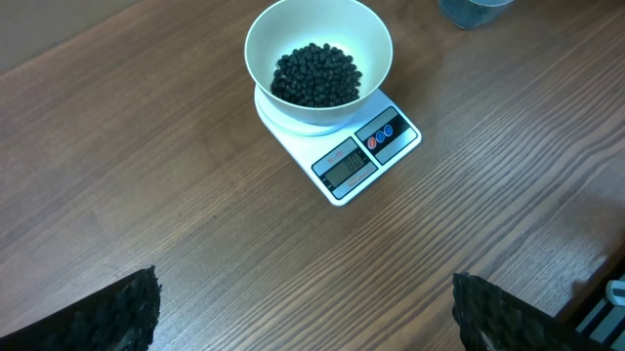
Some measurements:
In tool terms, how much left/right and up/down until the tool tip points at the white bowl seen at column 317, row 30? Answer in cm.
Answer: 0.6 to the right and 6.2 up
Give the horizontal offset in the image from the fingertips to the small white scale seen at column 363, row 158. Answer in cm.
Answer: 6.4 to the right
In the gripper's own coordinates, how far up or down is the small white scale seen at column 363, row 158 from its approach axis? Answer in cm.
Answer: 8.3 down
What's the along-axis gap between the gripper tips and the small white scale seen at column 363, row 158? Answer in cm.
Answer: 29.7
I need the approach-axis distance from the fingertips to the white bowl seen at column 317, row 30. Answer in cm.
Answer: 38.8
